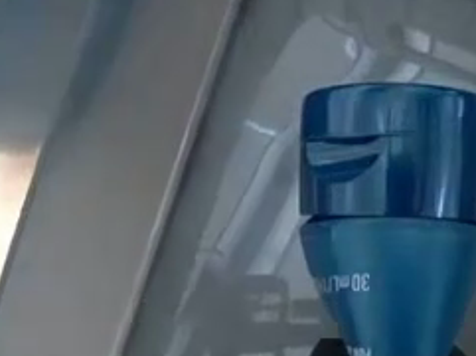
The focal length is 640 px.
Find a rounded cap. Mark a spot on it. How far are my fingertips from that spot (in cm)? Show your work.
Where the fingertips would meet: at (386, 355), depth ≈ 11.0 cm
Rounded cap: at (394, 137), depth ≈ 8.5 cm
Ahead = object depth - fingertip depth = 8.5 - 11.0 = -2.5 cm
Right of the fingertips ≈ -0.1 cm
Down from the fingertips ≈ -3.3 cm
Distance = sqrt(ahead^2 + right^2 + down^2) = sqrt((-2.5)^2 + (-0.1)^2 + (-3.3)^2) = 4.1 cm
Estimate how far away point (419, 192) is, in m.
0.085
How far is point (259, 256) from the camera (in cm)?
17.2
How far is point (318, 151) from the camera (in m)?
0.089
